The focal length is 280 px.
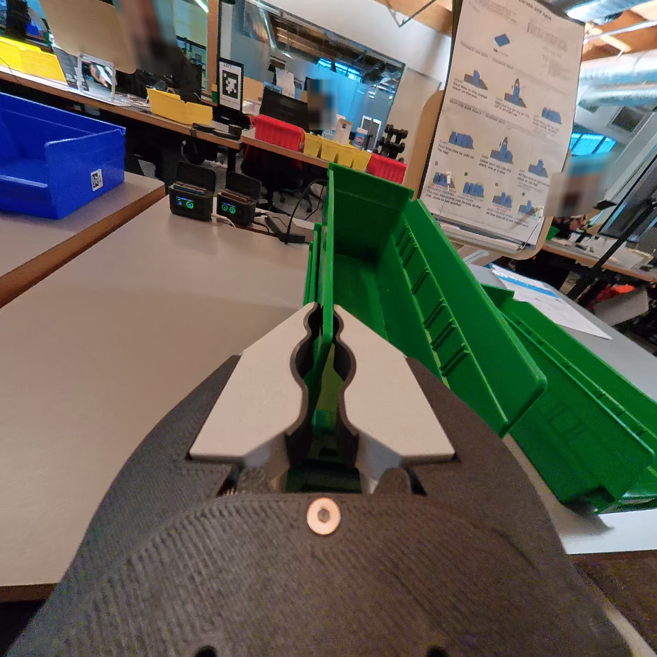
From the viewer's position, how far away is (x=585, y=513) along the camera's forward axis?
27.7 centimetres

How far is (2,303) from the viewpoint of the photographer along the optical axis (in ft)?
0.97

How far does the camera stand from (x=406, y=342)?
0.24 metres

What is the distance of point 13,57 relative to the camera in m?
1.32

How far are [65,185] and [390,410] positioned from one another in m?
0.57

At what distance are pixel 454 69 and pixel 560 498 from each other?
0.65 m

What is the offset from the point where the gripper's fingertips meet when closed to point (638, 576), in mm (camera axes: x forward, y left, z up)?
(839, -1116, -905)

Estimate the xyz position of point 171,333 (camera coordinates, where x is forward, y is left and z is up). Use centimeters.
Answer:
(31.1, 17.7, -0.6)

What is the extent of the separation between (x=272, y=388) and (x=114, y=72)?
2119 mm

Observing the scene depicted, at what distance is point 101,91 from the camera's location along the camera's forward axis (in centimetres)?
154.0

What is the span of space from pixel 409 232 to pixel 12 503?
1.215 ft

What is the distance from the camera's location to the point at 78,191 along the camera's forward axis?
448 millimetres

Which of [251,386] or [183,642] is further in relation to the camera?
[251,386]

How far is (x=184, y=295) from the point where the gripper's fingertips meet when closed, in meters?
0.29

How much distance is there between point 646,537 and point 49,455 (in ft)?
1.74

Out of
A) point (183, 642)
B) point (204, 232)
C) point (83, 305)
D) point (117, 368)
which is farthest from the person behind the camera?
point (204, 232)

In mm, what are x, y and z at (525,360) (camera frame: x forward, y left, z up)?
(139, -100, -16)

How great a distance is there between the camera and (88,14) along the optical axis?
1.22 m

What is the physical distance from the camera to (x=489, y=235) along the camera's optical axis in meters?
0.55

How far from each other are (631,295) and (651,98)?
490.6cm

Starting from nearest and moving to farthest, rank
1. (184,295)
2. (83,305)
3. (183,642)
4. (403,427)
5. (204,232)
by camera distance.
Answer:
(183,642) < (403,427) < (83,305) < (184,295) < (204,232)

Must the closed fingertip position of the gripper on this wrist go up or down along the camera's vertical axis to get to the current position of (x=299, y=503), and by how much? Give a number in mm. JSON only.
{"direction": "down", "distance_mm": 47}

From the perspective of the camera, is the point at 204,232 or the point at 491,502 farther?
the point at 204,232

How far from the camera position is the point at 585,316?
80.2 centimetres

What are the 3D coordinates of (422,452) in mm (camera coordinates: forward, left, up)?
(65, -22, -29)

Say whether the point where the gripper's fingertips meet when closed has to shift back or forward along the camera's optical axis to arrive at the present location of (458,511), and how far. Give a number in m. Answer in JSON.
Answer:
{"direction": "back", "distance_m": 0.101}

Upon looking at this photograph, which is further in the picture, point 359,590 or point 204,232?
point 204,232
